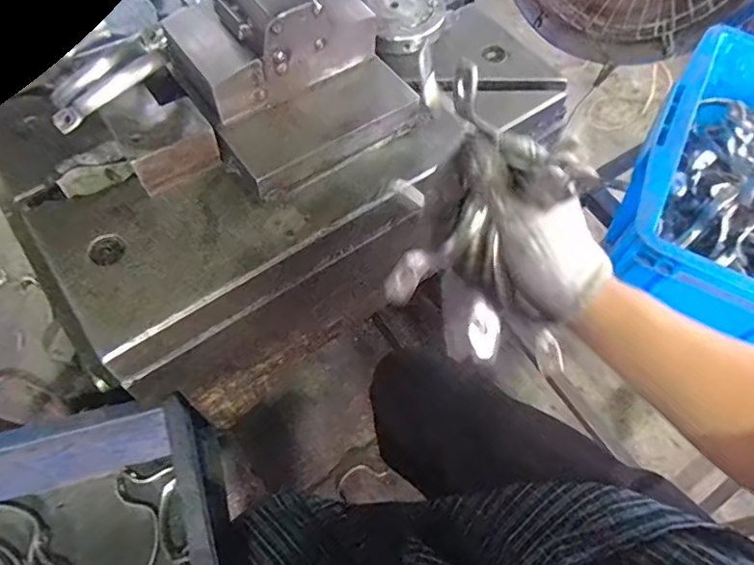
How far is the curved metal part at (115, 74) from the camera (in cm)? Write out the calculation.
Opposite edges: (52, 118), (166, 36)
Real size ≈ 10.6 cm
Size in pixels = sqrt((166 - 52)^2 + (118 - 36)^2) = 140 px
Focal length ≈ 550 px
Depth = focal length * real size / size in pixels = 550 * 10.6 / 140 = 41.6 cm
